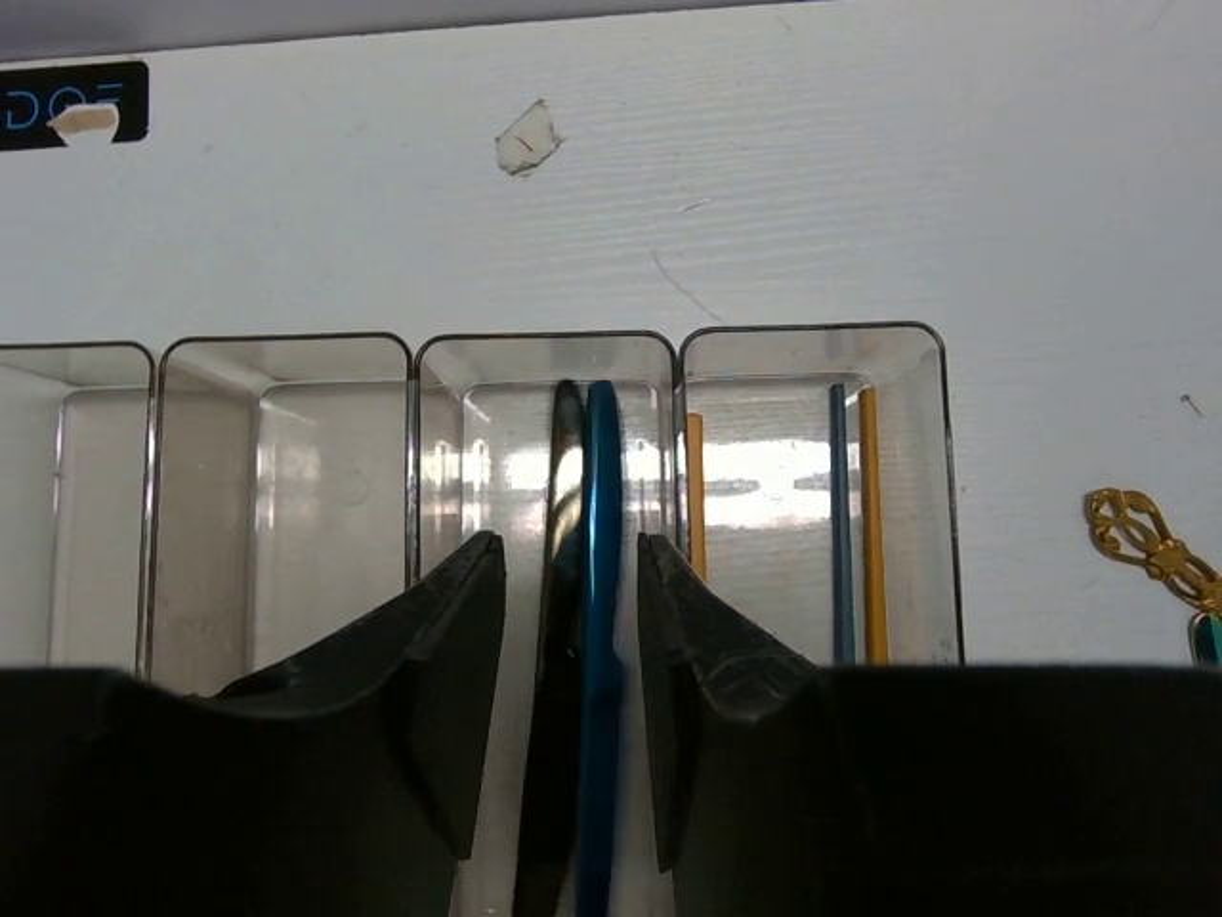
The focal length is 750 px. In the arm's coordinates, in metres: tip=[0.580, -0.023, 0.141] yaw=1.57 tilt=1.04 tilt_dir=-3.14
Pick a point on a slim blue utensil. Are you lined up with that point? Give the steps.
Slim blue utensil: pixel (604, 476)
Where the gripper would land if lowered vertically: (585, 560)
Error right in the image ≈ 0.006 m
Error up in the image ≈ 0.027 m
Image right, in the arm's axes = (cos(yaw), sin(yaw)) = (cos(1.57), sin(1.57)) = (0.001, 1.000)
Image up, in the arm's axes = (-sin(yaw), cos(yaw)) = (-1.000, 0.001)
Move = error right × image right + error up × image up = 0.006 × (0.001, 1.000) + 0.027 × (-1.000, 0.001) = (-0.027, 0.006) m
Goal = tip + move = (0.580, -0.023) + (-0.027, 0.006) = (0.553, -0.017) m
Length of the move = √((-0.027)² + 0.006²) = 0.028 m
Lined up (within 0.02 m)? 0.028 ≥ 0.02, so no
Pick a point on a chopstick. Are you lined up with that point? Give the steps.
Chopstick: pixel (867, 409)
Where the gripper would land if lowered vertically: (585, 560)
Error right in the image ≈ 0.102 m
Error up in the image ≈ 0.056 m
Image right, in the arm's axes = (cos(yaw), sin(yaw)) = (cos(1.57), sin(1.57)) = (0.001, 1.000)
Image up, in the arm's axes = (-sin(yaw), cos(yaw)) = (-1.000, 0.001)
Move = error right × image right + error up × image up = 0.102 × (0.001, 1.000) + 0.056 × (-1.000, 0.001) = (-0.056, 0.102) m
Goal = tip + move = (0.580, -0.023) + (-0.056, 0.102) = (0.524, 0.079) m
Length of the move = √((-0.056)² + 0.102²) = 0.116 m
Lined up (within 0.02 m)? 0.116 ≥ 0.02, so no
